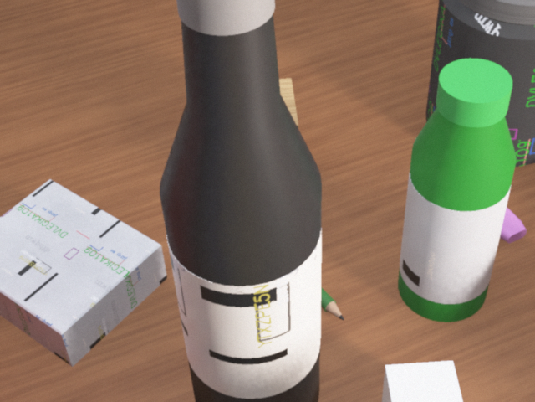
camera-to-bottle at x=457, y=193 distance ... 0.388 m.
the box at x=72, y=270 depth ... 0.448 m.
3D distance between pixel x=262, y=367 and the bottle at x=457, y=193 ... 0.113 m.
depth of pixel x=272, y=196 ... 0.305 m.
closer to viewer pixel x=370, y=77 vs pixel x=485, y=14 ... Pixel x=485, y=14.
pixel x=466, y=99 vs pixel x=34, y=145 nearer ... Pixel x=466, y=99.
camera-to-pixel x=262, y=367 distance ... 0.363 m.
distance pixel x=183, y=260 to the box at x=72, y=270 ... 0.137 m.
